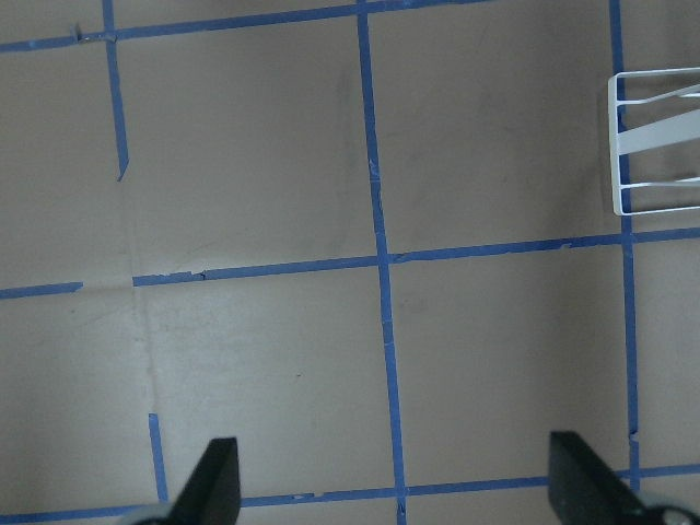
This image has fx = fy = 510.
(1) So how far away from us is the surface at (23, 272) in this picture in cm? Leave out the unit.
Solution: 51.3
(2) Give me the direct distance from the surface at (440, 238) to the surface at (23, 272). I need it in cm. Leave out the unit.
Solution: 42.0
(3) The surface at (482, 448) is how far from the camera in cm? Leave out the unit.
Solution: 51.9
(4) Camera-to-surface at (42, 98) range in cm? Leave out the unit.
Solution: 49.6
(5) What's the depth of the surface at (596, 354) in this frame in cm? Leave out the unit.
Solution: 50.7
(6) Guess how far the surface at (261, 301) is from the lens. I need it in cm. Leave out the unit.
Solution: 51.0
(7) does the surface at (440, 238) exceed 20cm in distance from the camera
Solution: yes
